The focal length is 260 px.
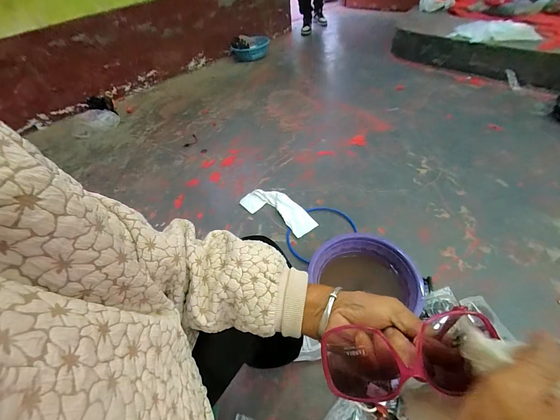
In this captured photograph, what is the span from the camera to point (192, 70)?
2172mm

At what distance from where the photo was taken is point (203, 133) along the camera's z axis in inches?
62.33

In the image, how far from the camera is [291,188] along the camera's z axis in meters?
1.123

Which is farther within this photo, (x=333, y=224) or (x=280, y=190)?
(x=280, y=190)

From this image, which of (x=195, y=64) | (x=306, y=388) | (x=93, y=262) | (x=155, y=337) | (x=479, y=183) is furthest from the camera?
(x=195, y=64)

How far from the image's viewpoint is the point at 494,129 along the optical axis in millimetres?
1336

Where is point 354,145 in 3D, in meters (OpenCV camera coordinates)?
(0.386, -0.335, 1.324)

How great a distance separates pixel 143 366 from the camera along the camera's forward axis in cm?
16.5

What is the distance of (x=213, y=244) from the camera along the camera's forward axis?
1.028ft

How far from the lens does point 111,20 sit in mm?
1577

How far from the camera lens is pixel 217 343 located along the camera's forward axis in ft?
2.047

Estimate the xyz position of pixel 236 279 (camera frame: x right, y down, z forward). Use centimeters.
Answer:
(-4.5, 7.2, 26.8)

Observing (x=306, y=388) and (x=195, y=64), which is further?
(x=195, y=64)

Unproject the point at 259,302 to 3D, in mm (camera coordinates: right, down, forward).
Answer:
(-21, 95, 263)

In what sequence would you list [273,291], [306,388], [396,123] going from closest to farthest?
[273,291] < [306,388] < [396,123]

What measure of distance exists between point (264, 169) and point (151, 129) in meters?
0.829

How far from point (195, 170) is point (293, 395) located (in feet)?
3.396

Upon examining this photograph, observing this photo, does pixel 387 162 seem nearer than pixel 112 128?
Yes

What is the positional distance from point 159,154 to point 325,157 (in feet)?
2.865

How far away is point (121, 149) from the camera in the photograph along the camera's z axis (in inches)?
59.20

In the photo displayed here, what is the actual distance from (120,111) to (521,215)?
2237mm

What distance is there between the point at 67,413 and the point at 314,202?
3.274 feet

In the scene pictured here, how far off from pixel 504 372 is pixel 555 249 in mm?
986
